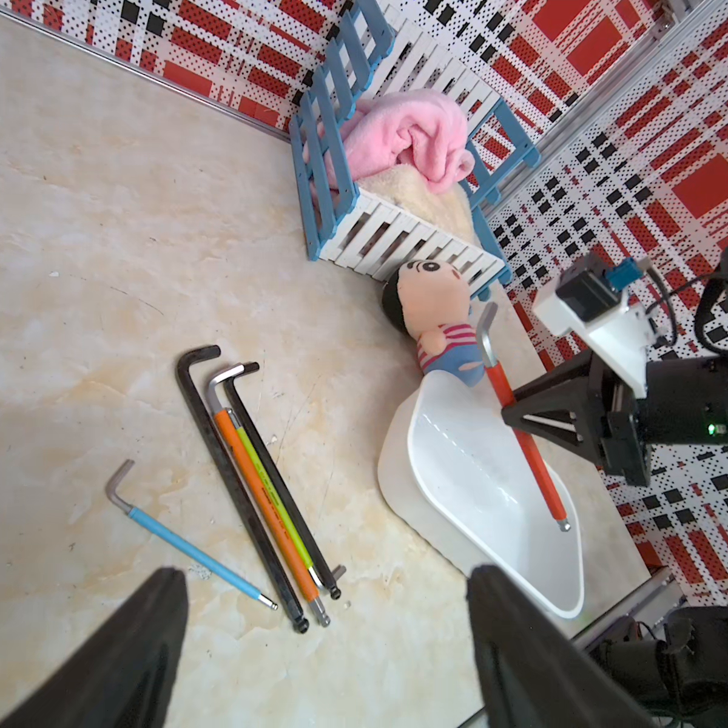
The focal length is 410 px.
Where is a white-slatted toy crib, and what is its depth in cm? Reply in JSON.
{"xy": [384, 56], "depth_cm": 46.8}
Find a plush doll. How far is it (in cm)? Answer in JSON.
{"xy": [424, 292], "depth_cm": 50.1}
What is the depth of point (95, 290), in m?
0.347
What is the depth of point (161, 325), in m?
0.367
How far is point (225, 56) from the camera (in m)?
0.567
